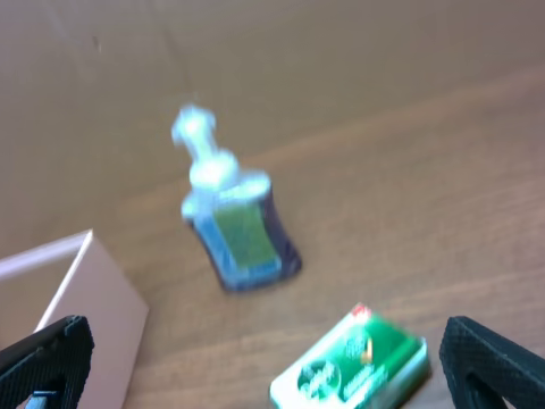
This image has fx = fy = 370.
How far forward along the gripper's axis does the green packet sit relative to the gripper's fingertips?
87 mm
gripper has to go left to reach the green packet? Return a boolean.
false
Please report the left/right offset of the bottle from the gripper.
left by 29 mm
